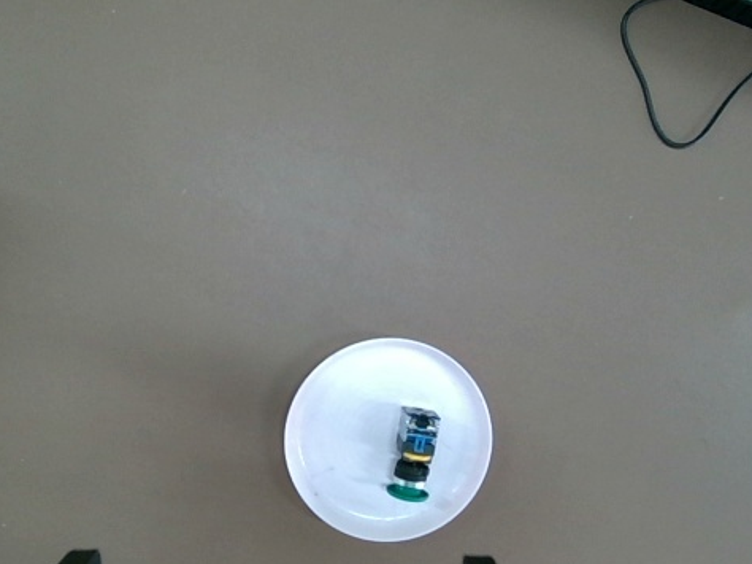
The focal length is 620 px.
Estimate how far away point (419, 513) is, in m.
0.564
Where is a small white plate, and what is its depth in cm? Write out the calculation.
Location: (346, 407)
Opposite edges: (296, 394), (479, 486)
Apparent span = sqrt((479 - 296)^2 + (486 - 394)^2) = 205 px
True span: about 18.6 cm
Depth = focal length * true span / apparent span = 620 * 18.6 / 205 = 56.3 cm
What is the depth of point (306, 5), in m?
0.531
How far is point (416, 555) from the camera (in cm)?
57.7
